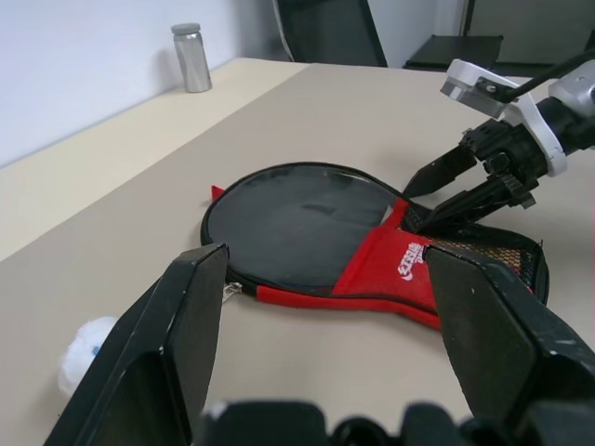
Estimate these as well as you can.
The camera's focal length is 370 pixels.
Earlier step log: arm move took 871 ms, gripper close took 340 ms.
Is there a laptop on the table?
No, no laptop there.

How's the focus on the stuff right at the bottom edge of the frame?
It's blurry, while the middle of the table looks reasonably sharp.

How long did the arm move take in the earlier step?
The arm move took 871 ms.

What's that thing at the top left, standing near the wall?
A silver metal container with a lid

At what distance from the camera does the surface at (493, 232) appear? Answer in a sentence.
Measured from the camera, the surface at (493, 232) is 29.7 cm away.

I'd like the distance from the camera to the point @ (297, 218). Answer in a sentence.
In this image, the depth of the point @ (297, 218) is roughly 34.2 cm.

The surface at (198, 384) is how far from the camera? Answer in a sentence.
The photo places the surface at (198, 384) at a depth of 7.2 cm.

